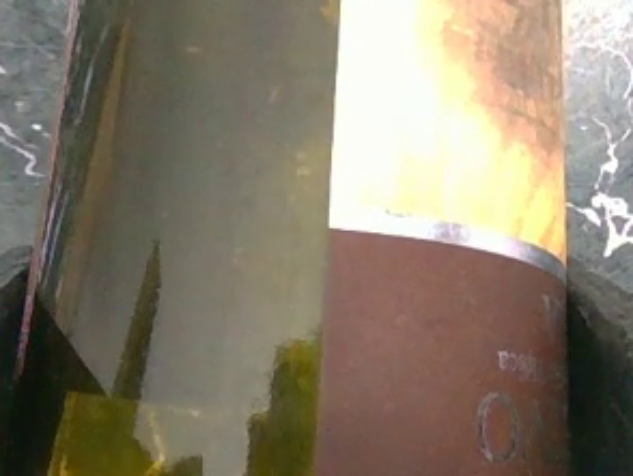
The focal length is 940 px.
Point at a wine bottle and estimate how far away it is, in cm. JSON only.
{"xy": [293, 354], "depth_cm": 10.1}
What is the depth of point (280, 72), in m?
0.11
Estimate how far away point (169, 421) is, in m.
0.10
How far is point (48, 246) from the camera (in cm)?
12.2
